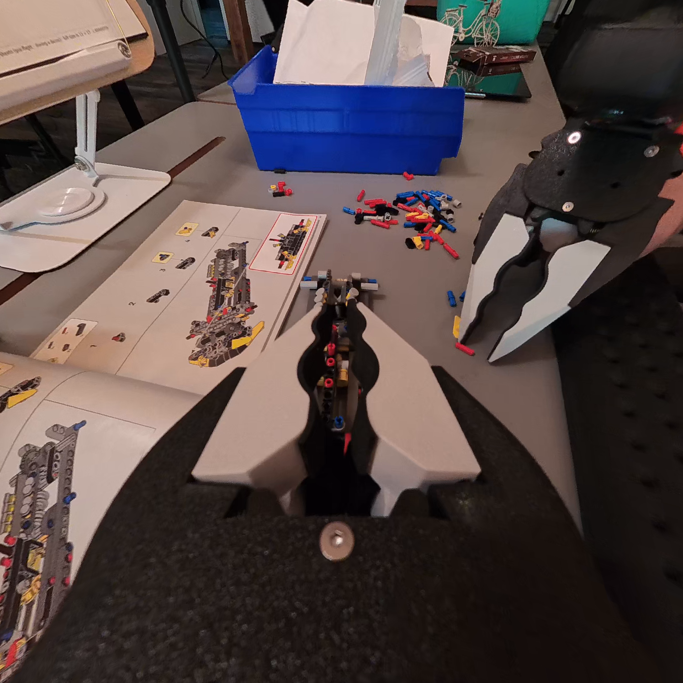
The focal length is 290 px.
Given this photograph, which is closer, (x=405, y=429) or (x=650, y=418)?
(x=405, y=429)

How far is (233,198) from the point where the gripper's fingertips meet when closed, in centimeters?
32.6

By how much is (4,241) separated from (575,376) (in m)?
0.583

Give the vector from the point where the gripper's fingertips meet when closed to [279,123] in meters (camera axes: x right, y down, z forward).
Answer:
(-0.081, -0.270, 0.221)

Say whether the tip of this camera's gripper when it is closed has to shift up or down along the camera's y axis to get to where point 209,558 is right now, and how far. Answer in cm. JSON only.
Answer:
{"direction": "down", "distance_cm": 5.0}

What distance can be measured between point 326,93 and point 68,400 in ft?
1.311

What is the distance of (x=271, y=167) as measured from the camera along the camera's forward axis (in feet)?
1.396

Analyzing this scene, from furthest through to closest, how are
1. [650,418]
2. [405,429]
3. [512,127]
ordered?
[512,127] > [650,418] > [405,429]

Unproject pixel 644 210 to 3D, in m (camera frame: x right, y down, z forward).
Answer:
(0.177, -0.076, 0.168)

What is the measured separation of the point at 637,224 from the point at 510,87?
2.371 feet

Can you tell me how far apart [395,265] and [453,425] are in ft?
0.831

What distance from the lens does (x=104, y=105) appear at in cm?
246.2

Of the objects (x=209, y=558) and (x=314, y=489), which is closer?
(x=209, y=558)

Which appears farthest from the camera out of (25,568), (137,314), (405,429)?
(137,314)

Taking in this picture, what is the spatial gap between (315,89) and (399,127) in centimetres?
11.1

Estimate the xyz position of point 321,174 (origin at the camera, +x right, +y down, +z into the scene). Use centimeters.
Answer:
(-3.0, -24.8, 42.4)

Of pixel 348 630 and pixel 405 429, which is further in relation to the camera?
pixel 405 429

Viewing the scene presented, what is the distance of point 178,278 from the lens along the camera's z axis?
0.290 metres

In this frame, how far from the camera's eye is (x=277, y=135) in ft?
1.266

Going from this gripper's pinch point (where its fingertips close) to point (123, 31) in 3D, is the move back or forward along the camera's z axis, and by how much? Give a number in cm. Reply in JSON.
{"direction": "forward", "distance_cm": 15.2}

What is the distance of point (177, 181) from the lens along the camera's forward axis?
1.356 ft

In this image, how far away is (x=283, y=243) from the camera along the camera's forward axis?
0.324 metres

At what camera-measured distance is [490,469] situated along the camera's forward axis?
6.5 cm

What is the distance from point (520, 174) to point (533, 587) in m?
0.244

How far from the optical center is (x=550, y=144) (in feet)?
0.623

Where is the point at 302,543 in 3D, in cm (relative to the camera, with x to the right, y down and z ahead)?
(-0.7, 3.5, 4.9)

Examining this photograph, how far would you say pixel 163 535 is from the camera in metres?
0.054
